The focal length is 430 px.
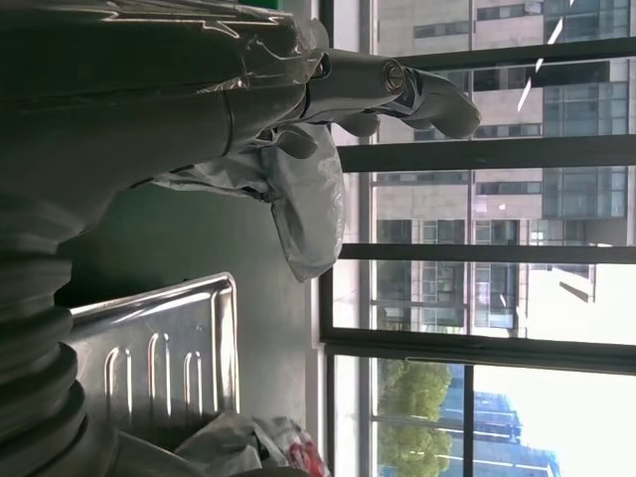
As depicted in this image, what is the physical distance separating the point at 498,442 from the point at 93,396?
121.92 inches

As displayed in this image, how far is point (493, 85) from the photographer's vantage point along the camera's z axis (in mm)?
2700

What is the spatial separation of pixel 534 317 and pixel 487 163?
1.039 metres

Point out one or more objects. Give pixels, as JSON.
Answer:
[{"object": "tray", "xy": [160, 359]}, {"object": "boxed parcel", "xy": [304, 198]}]

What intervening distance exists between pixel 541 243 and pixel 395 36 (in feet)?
5.693

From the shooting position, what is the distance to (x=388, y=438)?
3.118 meters

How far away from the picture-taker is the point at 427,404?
2990 mm

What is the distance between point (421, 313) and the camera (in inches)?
115.84

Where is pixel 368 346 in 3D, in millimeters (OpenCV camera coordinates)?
(359, 759, 3010)

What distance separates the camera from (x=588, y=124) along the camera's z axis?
2.468 meters

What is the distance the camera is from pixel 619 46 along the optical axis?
2376mm

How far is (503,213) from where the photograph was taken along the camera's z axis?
2716 millimetres

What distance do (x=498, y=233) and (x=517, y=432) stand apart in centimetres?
134.0

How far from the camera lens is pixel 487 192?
2755mm

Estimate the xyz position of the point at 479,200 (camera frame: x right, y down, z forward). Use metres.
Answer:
(1.076, -0.254, 2.775)
